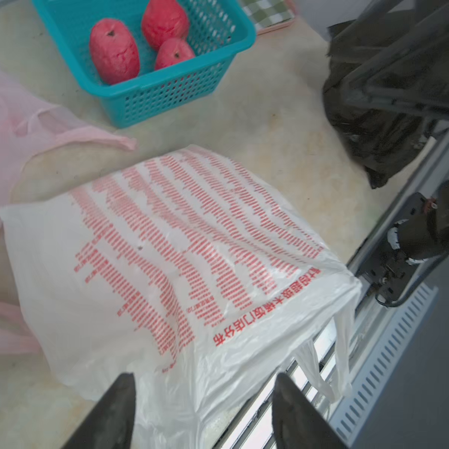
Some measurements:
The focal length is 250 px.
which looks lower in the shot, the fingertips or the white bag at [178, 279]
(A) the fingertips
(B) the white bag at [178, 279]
A
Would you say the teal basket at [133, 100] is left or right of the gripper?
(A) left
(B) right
A
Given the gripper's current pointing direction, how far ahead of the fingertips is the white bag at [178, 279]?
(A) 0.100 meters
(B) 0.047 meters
A
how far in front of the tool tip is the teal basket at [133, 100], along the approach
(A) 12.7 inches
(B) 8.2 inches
A
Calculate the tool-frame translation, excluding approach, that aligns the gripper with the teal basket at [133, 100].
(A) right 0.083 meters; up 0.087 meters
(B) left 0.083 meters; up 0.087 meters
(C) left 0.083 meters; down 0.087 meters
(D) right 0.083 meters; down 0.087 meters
B
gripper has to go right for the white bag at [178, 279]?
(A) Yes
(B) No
B
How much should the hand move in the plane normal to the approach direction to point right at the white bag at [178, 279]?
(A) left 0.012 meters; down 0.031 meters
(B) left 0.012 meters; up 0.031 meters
A
